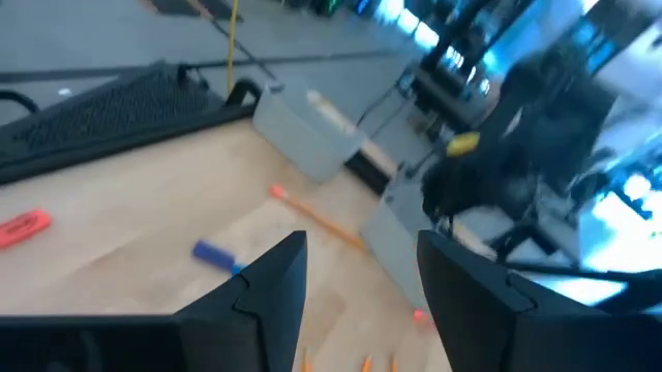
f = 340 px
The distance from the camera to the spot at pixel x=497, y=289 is 66 millimetres.
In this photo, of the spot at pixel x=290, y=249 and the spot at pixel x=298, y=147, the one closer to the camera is the spot at pixel x=290, y=249.
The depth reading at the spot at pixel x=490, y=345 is 66 millimetres.
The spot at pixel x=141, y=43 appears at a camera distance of 2040 millimetres.
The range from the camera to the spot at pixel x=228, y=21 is 2943 millimetres.
